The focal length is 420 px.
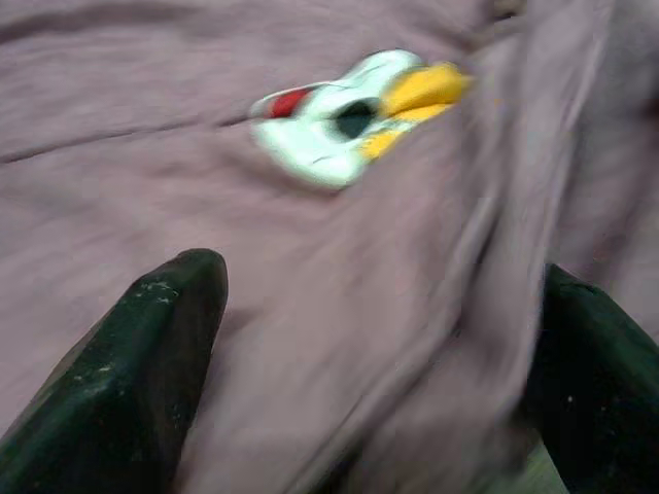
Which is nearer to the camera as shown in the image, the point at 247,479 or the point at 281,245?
the point at 247,479

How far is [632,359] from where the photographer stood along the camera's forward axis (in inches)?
2.40

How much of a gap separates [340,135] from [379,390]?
103 mm

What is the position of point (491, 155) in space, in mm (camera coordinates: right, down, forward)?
(33, -19, 86)

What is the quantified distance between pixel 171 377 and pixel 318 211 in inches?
3.12

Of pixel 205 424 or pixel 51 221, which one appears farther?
pixel 51 221

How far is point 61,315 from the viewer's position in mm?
112

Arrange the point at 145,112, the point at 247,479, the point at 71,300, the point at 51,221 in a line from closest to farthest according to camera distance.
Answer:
the point at 247,479, the point at 71,300, the point at 51,221, the point at 145,112

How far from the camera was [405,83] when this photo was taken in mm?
163

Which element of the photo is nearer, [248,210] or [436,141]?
[436,141]

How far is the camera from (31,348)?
4.17 inches

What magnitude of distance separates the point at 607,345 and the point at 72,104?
21.1cm

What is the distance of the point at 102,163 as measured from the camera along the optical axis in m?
0.15

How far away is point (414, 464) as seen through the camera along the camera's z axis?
0.07 metres

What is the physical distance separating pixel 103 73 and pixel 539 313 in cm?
20.7

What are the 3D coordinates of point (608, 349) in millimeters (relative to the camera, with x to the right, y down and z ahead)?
(42, 16, 64)

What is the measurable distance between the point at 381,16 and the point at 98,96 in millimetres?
134

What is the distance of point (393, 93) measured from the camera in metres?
0.16

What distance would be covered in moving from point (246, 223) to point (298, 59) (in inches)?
3.49

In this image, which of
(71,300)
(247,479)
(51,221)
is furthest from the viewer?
(51,221)

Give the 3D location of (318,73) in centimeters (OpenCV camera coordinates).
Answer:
(-0.6, -7.3, 17.5)

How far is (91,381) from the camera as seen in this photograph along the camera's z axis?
0.06 metres

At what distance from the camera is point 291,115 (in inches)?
6.28
